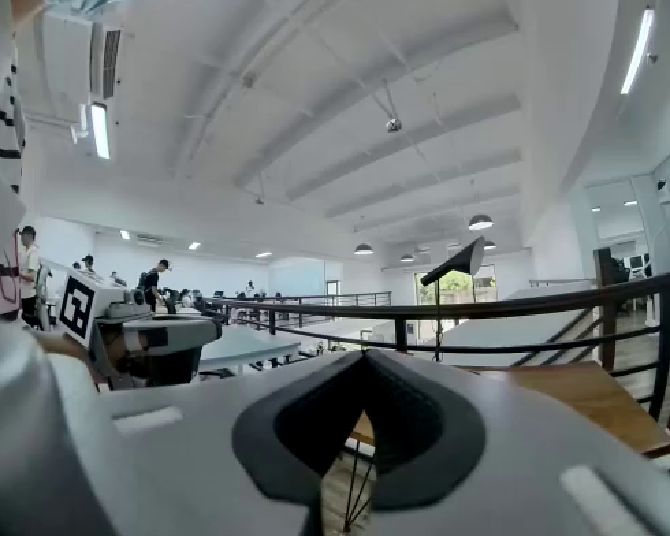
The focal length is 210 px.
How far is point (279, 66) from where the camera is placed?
1894 mm

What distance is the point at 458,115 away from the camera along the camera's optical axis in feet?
8.325

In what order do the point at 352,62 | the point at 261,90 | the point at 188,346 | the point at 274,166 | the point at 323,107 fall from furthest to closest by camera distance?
the point at 274,166 → the point at 323,107 → the point at 261,90 → the point at 352,62 → the point at 188,346

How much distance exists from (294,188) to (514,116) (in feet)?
16.650

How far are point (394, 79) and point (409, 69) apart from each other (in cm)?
28.6

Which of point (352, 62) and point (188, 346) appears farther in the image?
point (352, 62)

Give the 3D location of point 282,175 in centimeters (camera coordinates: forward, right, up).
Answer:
(456.5, -127.1, 212.3)

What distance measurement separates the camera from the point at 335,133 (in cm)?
321.3

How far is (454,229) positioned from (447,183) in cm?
214.4

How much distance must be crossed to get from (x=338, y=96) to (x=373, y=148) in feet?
4.638

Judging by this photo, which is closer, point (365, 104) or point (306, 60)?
point (306, 60)

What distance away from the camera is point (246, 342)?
162.6 cm

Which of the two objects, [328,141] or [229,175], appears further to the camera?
[229,175]

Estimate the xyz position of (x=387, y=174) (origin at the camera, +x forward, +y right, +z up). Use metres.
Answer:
(4.385, 1.181, 2.172)

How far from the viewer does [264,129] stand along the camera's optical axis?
304.3cm

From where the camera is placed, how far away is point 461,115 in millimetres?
2522

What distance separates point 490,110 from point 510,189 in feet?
9.328

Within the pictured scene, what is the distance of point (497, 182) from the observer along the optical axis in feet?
13.030

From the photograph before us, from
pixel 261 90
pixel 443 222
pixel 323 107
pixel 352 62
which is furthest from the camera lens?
pixel 443 222

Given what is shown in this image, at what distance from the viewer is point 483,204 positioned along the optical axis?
15.478 feet

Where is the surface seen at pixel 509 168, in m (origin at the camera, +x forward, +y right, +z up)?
(3.384, 3.914, 2.237)

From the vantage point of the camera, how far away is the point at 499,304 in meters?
0.805

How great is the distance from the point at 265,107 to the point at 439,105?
2.692 meters
